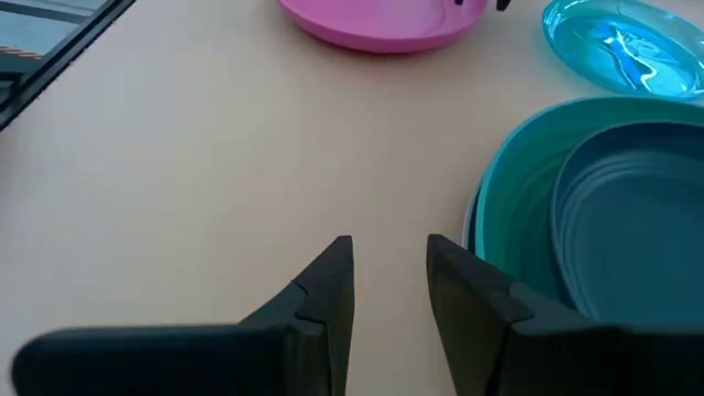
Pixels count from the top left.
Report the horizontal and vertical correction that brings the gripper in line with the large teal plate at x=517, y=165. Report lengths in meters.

0.077 m to the right, 0.006 m up

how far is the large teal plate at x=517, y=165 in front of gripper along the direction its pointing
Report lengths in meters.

0.088 m

